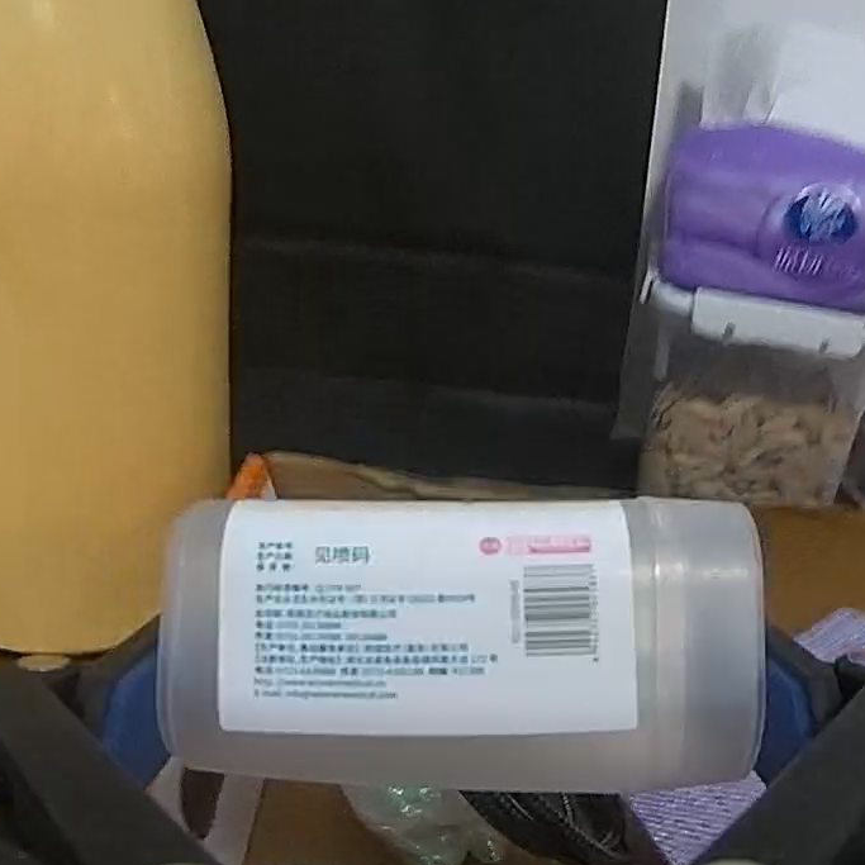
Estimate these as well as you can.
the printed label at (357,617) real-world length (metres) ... 0.051
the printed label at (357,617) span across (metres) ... 0.029
